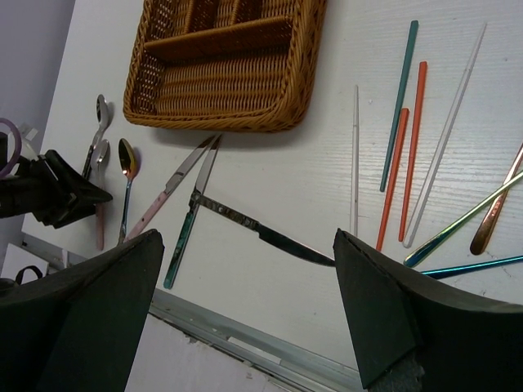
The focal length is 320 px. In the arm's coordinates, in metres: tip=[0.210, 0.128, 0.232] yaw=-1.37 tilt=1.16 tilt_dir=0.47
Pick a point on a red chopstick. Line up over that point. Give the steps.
Red chopstick: pixel (404, 118)
Where the gripper would land: (365, 254)
Offset right in the picture ≈ 0.050 m
Offset up in the picture ≈ 0.139 m
Picture right, in the arm's axes = (cos(yaw), sin(yaw)) = (cos(-1.37), sin(-1.37)) = (0.199, -0.980)
Picture up, in the arm's axes = (-sin(yaw), cos(yaw)) = (0.980, 0.199)
Move = offset right · picture right + offset up · picture up = 0.050 · (0.199, -0.980) + 0.139 · (0.980, 0.199) = (0.146, -0.021) m
Target = tip + move = (0.210, 0.128) + (0.146, -0.021) = (0.356, 0.107) m
Length of the move = √(0.146² + (-0.021)²) = 0.148 m
Already lined up (within 0.02 m)? 0.148 ≥ 0.02, so no
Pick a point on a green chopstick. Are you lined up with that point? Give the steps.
Green chopstick: pixel (414, 24)
Where the gripper would land: (365, 254)
Offset right in the picture ≈ 0.069 m
Offset up in the picture ≈ 0.244 m
Picture right, in the arm's axes = (cos(yaw), sin(yaw)) = (cos(-1.37), sin(-1.37)) = (0.199, -0.980)
Picture up, in the arm's axes = (-sin(yaw), cos(yaw)) = (0.980, 0.199)
Move = offset right · picture right + offset up · picture up = 0.069 · (0.199, -0.980) + 0.244 · (0.980, 0.199) = (0.253, -0.019) m
Target = tip + move = (0.210, 0.128) + (0.253, -0.019) = (0.463, 0.109) m
Length of the move = √(0.253² + (-0.019)²) = 0.254 m
Lined up (within 0.02 m)? 0.254 ≥ 0.02, so no
